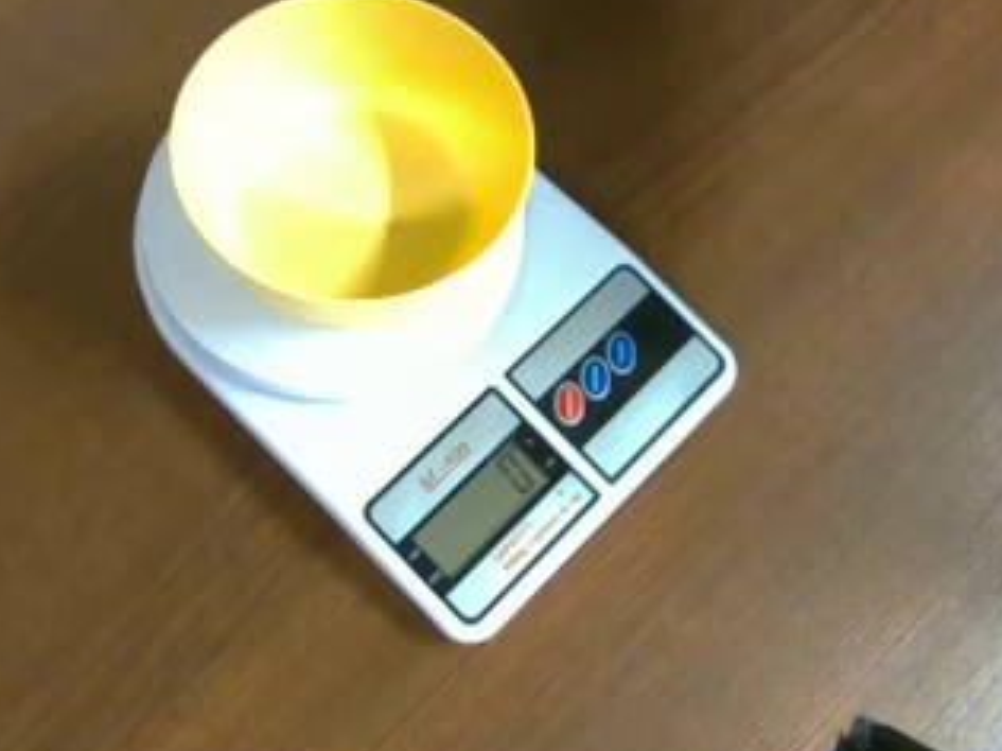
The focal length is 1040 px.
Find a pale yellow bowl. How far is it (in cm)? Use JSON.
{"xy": [351, 119], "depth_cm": 39.0}
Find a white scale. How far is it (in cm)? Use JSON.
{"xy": [472, 440], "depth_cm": 37.3}
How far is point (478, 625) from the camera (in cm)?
35.7
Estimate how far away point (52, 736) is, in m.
0.358
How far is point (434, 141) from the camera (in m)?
0.386
